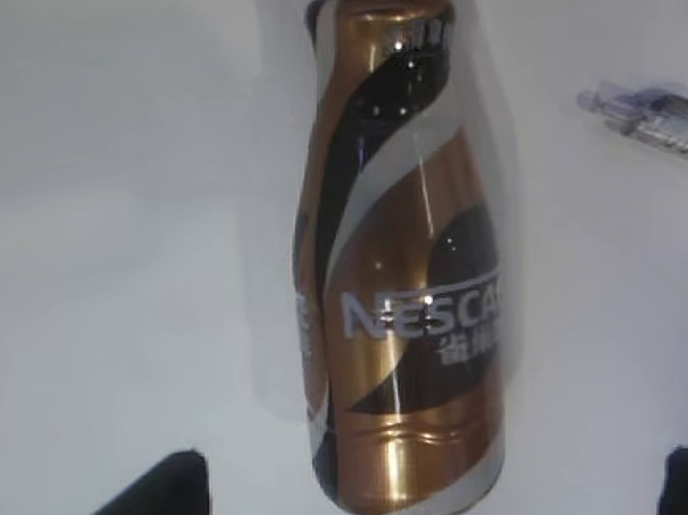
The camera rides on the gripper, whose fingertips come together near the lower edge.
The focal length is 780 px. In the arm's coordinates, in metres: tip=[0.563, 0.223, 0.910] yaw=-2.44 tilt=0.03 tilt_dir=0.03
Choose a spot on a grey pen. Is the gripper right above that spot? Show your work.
Grey pen: pixel (676, 124)
Going straight down, the gripper lands at: (440, 320)
Gap right in the picture ≈ 0.067 m
Gap up in the picture ≈ 0.042 m
Picture right, in the arm's axes = (cos(yaw), sin(yaw)) = (cos(-2.44), sin(-2.44)) = (-0.764, -0.645)
Picture up, in the arm's axes = (-sin(yaw), cos(yaw)) = (0.645, -0.764)
Move = gap right × picture right + gap up × picture up = 0.067 × (-0.764, -0.645) + 0.042 × (0.645, -0.764) = (-0.024, -0.075) m
Goal = tip + move = (0.563, 0.223) + (-0.024, -0.075) = (0.539, 0.148) m
Length of the move = √((-0.024)² + (-0.075)²) = 0.079 m
Lined up (within 0.02 m)? 0.079 ≥ 0.02, so no
